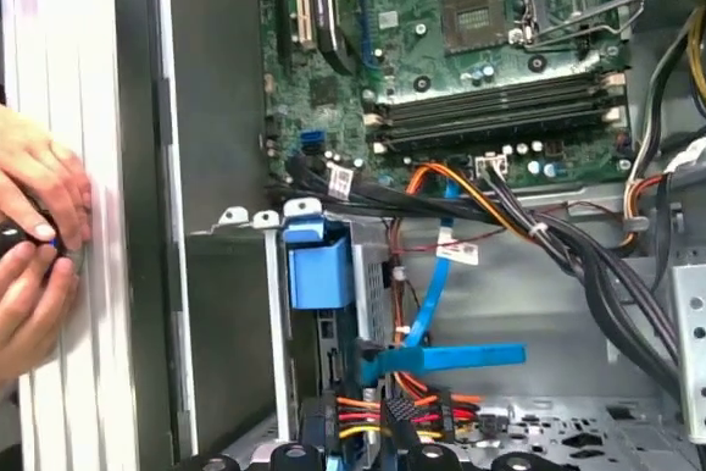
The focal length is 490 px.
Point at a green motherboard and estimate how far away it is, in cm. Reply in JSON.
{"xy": [428, 9], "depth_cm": 33.7}
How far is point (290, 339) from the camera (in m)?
0.22
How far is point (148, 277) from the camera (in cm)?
21.7
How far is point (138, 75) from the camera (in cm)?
22.2
